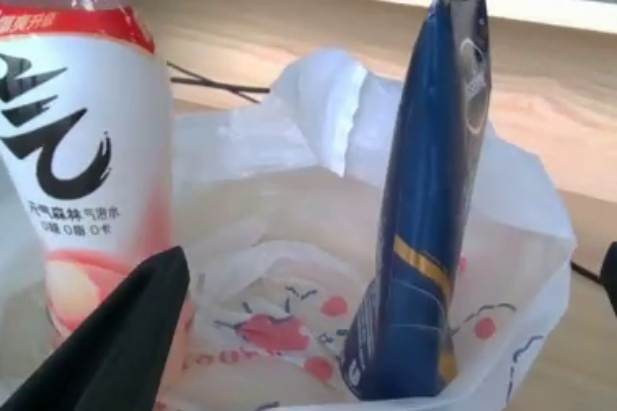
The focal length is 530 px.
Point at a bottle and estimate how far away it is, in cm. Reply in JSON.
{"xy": [71, 70], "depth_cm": 13.4}
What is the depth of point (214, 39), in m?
0.57
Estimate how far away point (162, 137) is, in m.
0.16
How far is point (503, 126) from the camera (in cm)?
49.0
